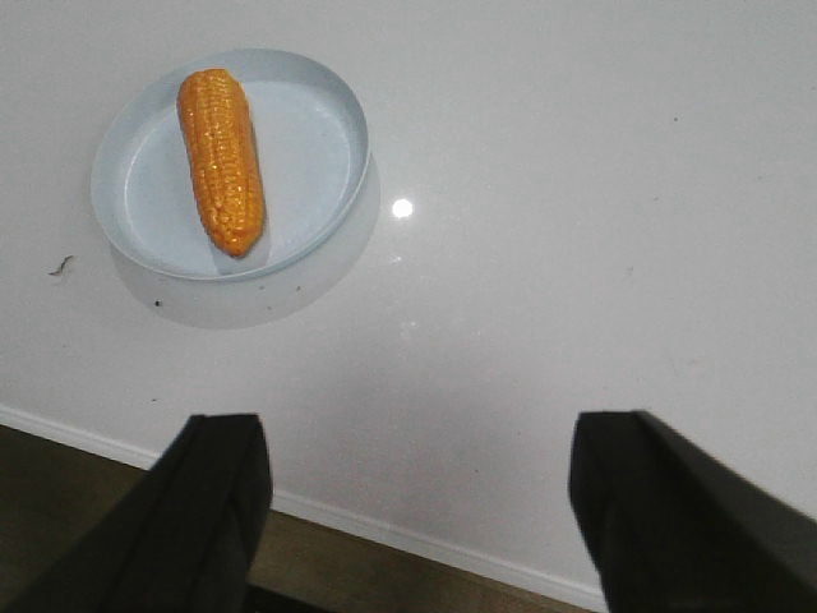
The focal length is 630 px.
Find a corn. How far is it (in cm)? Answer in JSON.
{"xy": [213, 109], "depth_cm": 39.8}
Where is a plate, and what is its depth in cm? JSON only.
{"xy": [308, 114], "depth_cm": 44.6}
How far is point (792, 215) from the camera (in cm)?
37.9
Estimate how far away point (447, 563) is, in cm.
31.4
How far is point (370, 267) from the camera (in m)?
0.390
